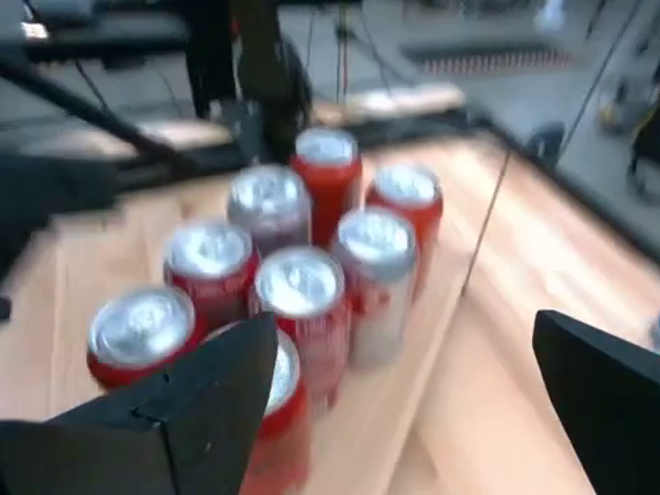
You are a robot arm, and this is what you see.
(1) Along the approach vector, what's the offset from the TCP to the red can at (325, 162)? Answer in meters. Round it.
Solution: 0.29 m
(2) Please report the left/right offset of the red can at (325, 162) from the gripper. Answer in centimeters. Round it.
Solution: left by 5 cm
